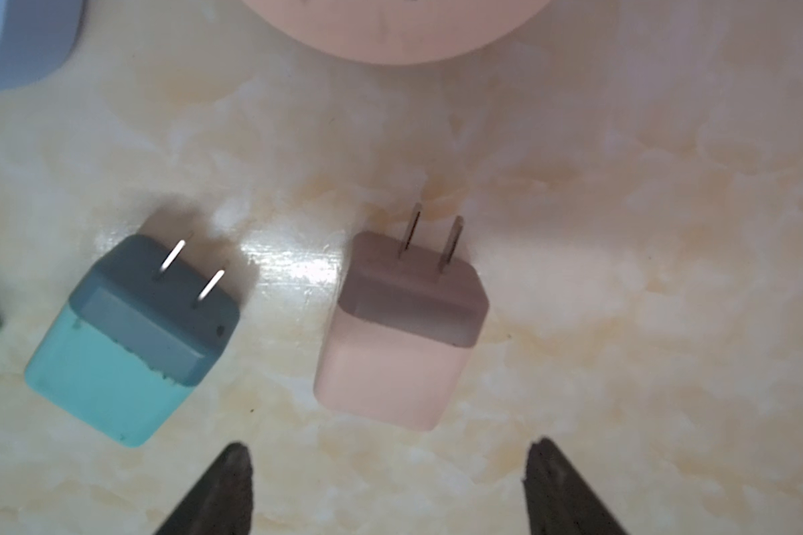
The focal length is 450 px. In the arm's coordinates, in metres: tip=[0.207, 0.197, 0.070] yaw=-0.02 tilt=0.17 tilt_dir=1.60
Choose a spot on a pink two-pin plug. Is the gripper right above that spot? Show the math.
Pink two-pin plug: at (402, 331)
Going straight down, the gripper lands at: (382, 365)
Gap right in the image ≈ 0.005 m
Gap up in the image ≈ 0.011 m
Image right, in the arm's axes = (cos(yaw), sin(yaw)) = (cos(-0.02), sin(-0.02)) = (1.000, -0.020)
Image up, in the arm's axes = (-sin(yaw), cos(yaw)) = (0.020, 1.000)
Move = gap right × image right + gap up × image up = 0.005 × (1.000, -0.020) + 0.011 × (0.020, 1.000) = (0.005, 0.011) m
Goal = tip + move = (0.207, 0.197) + (0.005, 0.011) = (0.212, 0.208) m
Distance to move = √(0.005² + 0.011²) = 0.012 m
Lined up (within 0.02 m)? 0.012 < 0.02, so yes
